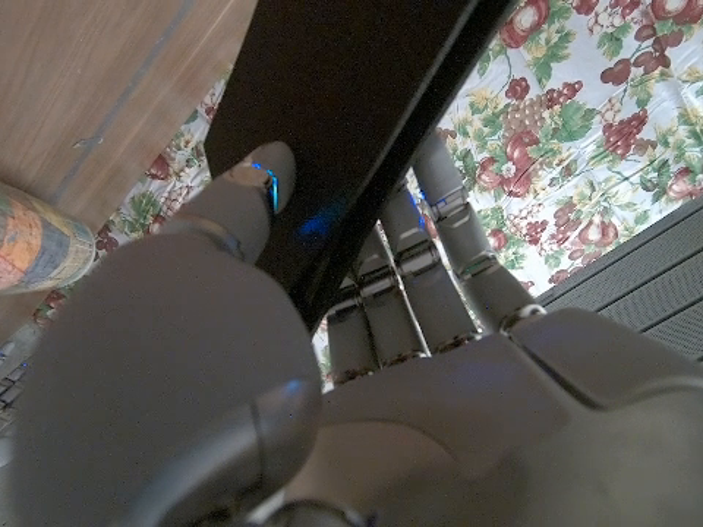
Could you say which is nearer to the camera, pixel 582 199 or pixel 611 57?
pixel 611 57

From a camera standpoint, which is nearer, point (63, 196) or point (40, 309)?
point (63, 196)

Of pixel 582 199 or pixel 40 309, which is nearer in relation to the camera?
pixel 582 199

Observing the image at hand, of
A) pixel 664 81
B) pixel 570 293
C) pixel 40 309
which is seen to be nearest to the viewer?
pixel 664 81

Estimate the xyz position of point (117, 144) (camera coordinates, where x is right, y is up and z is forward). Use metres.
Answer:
(-0.389, 0.183, 0.561)

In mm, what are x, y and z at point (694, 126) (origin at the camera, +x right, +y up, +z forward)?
(702, 257, 656)

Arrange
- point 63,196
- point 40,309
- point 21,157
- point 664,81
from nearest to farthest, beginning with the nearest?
point 21,157
point 63,196
point 664,81
point 40,309

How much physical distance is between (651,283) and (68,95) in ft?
6.222

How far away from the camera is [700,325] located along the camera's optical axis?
1.152 m

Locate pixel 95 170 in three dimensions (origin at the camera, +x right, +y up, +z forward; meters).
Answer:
(-0.433, 0.144, 0.569)

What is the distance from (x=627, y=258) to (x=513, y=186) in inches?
47.87

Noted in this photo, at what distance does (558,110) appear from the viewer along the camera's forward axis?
672 millimetres

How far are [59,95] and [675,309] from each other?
1841 mm

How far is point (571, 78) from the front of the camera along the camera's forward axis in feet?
2.132

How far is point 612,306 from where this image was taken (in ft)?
4.567

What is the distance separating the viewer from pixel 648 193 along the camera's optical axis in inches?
28.28

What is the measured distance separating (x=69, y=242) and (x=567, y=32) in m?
0.879

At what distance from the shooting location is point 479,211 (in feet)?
2.493

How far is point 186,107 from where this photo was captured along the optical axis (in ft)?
2.216

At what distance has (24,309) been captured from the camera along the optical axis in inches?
33.60

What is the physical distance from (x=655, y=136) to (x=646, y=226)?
18.5 cm

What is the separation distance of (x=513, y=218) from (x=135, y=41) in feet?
2.446

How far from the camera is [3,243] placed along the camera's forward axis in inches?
11.26
